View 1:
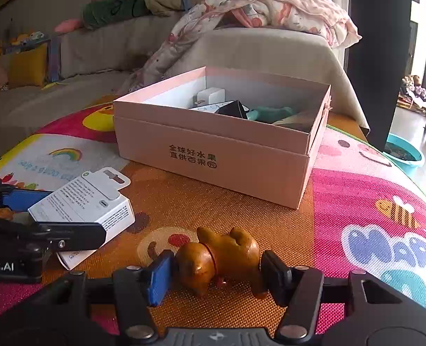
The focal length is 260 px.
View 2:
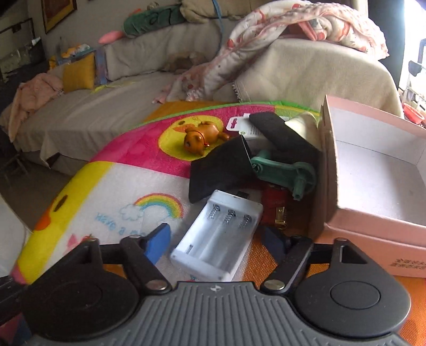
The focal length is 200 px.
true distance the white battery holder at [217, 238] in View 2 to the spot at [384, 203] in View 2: 18.9 cm
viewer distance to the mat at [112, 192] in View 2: 20.6 cm
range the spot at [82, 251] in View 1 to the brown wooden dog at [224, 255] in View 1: 10.2 cm
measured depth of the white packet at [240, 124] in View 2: 24.8 cm
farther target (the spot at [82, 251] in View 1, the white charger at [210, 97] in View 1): the white charger at [210, 97] in View 1
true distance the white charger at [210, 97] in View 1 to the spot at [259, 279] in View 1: 29.7 cm
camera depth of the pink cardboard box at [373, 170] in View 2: 19.8 cm
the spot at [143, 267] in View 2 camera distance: 6.5 cm
